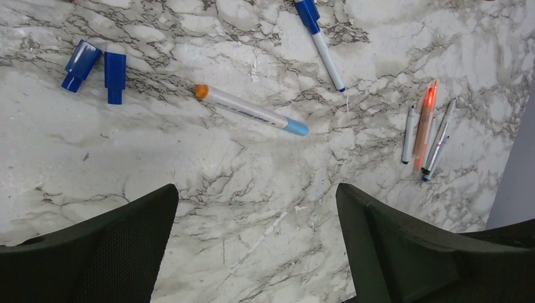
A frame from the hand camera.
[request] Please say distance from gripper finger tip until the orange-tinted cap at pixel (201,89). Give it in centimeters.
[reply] 11.2 centimeters
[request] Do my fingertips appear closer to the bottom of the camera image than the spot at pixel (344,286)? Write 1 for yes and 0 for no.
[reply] 0
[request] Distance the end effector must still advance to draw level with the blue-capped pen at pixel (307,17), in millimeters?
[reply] 177 millimeters
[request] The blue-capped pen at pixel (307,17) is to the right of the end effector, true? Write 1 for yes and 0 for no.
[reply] 1
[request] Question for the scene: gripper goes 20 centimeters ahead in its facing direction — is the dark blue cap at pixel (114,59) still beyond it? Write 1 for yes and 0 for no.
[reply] 0
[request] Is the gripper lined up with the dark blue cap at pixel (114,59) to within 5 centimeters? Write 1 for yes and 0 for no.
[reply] 0
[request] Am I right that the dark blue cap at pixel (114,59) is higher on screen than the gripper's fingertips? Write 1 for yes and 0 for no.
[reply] 1
